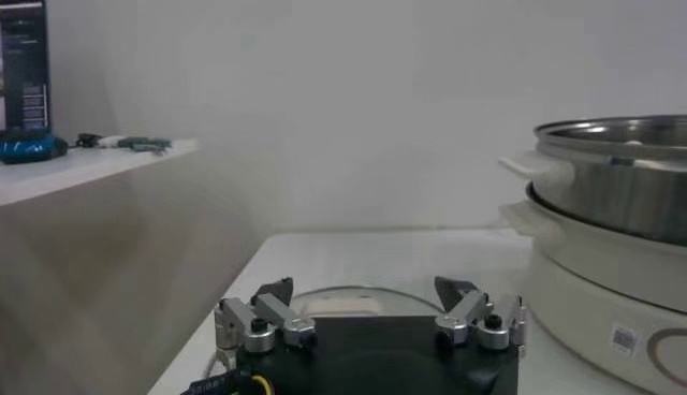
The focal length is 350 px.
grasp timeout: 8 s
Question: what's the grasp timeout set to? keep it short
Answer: 8 s

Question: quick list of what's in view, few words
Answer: gripper, electric pot with steamer, clear lid, shelf, screen, small tools

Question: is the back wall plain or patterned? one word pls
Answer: Plain

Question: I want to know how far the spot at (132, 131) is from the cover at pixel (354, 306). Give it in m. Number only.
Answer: 0.619

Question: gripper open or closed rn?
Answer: It's open, with the two fingers well apart.

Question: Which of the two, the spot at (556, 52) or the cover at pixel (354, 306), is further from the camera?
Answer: spot at (556, 52)

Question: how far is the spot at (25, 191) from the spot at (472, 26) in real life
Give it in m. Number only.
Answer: 0.649

